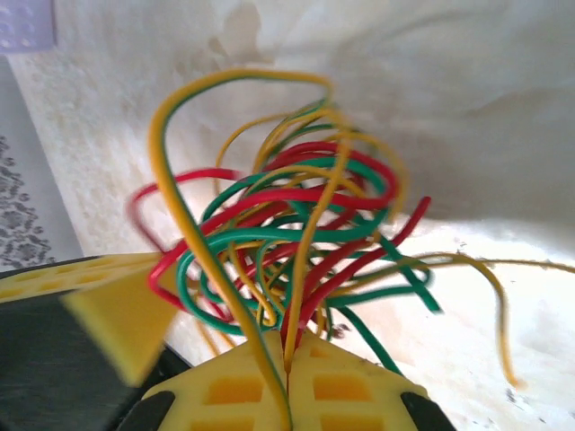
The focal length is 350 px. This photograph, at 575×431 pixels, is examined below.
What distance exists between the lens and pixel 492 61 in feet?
0.300

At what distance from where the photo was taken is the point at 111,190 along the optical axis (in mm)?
360

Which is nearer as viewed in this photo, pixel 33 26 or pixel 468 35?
pixel 468 35

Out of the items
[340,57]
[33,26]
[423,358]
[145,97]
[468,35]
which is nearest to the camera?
[468,35]

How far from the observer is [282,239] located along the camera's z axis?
87 mm

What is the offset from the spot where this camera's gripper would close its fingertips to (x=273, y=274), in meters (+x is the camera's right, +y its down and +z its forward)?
(-0.005, -0.019, 0.012)

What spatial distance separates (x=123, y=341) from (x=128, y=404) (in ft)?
0.064

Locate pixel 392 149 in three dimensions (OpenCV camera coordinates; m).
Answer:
(0.036, -0.024, 0.121)

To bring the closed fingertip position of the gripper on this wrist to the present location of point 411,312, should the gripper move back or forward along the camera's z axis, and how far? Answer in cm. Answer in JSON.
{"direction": "forward", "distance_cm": 4.6}

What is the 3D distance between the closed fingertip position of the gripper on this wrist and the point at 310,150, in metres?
0.060

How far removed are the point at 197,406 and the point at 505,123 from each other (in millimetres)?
100

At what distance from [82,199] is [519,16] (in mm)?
505

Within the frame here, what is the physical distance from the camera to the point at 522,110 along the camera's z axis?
9.0cm

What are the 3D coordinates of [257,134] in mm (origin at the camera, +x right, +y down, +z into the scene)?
(-14, -40, 168)

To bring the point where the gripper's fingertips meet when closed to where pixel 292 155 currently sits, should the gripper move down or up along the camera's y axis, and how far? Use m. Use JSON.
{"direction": "up", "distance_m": 0.055}

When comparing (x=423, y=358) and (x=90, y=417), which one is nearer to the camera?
(x=90, y=417)

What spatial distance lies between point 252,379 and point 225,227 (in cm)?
4.2

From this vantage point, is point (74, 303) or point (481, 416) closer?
point (74, 303)

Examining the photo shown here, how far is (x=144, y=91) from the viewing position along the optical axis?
23.4cm

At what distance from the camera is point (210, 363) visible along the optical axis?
0.075 metres

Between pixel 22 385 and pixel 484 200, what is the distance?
5.52 inches

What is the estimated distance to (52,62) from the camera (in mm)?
352

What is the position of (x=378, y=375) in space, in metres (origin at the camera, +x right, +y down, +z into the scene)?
(0.018, 0.031, 0.069)

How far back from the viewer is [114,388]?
0.102 meters

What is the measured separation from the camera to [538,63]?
3.34 inches

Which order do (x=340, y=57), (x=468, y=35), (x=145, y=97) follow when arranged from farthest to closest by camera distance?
1. (x=145, y=97)
2. (x=340, y=57)
3. (x=468, y=35)

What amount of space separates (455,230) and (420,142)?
3.1 cm
